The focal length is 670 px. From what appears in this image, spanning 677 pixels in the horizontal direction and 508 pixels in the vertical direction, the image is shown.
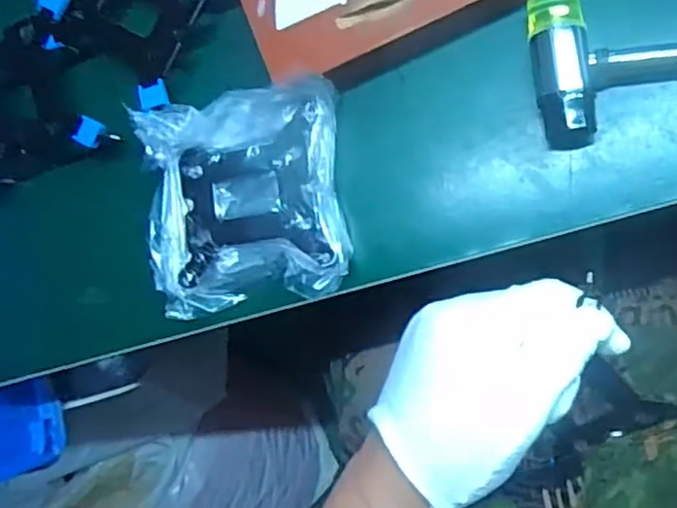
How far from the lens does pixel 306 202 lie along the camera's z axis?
362mm

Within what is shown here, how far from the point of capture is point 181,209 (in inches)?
15.10

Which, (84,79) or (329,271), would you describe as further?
(84,79)

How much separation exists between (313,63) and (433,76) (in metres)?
0.065

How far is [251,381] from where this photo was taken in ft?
3.174

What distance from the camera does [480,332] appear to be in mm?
285

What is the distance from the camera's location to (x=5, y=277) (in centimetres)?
45.3

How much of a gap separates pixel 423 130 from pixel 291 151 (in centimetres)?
7.1

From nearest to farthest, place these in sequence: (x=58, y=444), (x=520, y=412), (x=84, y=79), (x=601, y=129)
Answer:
1. (x=520, y=412)
2. (x=601, y=129)
3. (x=84, y=79)
4. (x=58, y=444)

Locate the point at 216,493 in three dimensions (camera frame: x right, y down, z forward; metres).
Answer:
(-0.156, 0.323, 0.964)

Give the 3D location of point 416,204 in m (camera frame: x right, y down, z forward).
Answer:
(0.044, -0.027, 0.370)

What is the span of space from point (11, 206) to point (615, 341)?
361 millimetres

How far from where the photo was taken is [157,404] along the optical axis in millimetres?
852

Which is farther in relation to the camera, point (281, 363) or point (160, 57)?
point (281, 363)

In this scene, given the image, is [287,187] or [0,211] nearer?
[287,187]

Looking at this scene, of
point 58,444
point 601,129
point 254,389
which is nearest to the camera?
point 601,129

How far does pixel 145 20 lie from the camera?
0.392 m

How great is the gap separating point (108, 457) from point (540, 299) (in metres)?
0.679

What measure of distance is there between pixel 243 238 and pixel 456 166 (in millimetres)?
122

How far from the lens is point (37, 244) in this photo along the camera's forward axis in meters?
0.459

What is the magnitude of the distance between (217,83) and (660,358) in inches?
11.31

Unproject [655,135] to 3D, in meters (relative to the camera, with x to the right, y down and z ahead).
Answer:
(0.162, -0.061, 0.321)

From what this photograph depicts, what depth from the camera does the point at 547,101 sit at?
1.047 ft
